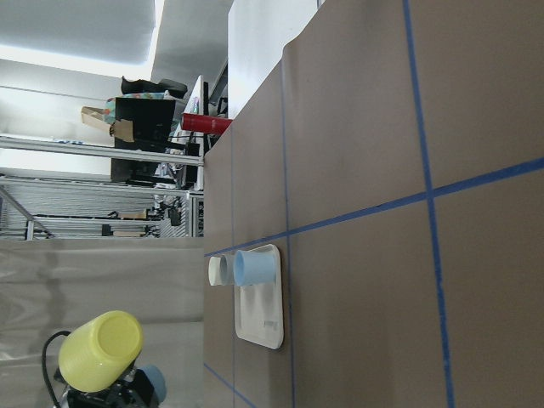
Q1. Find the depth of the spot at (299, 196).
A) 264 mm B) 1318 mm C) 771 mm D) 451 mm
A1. C) 771 mm

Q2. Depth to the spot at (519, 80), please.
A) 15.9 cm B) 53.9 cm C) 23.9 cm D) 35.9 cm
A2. D) 35.9 cm

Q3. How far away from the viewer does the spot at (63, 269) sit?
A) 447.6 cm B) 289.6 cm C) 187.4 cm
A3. C) 187.4 cm

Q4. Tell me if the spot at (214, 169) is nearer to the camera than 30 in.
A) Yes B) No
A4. B) No

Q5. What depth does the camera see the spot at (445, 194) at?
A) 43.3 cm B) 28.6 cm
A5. A) 43.3 cm

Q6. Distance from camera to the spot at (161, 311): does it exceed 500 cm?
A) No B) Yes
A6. A) No

